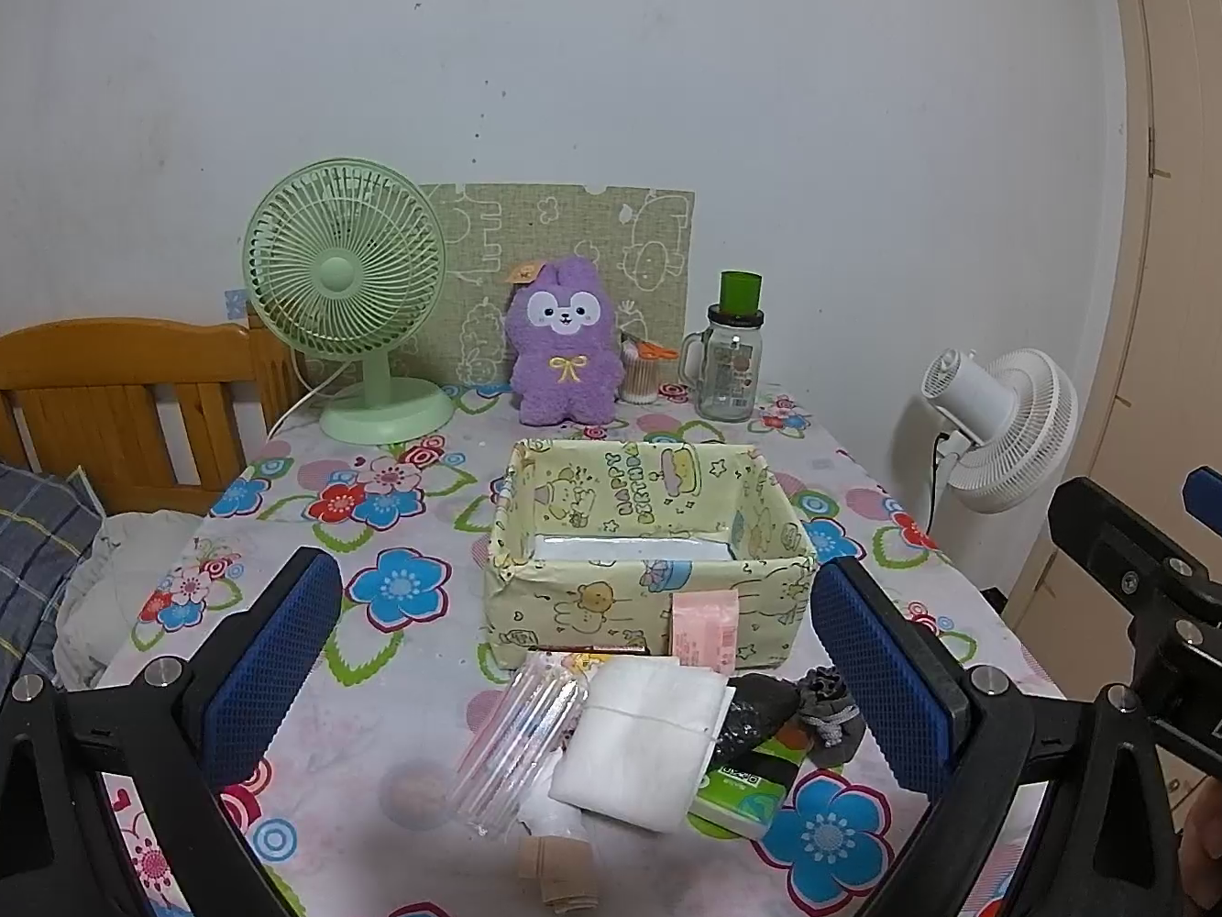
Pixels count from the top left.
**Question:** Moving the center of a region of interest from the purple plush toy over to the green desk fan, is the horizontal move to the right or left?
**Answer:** left

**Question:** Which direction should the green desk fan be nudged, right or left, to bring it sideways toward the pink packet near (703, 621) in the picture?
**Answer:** right

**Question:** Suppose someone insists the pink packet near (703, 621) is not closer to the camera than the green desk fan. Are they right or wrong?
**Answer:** wrong

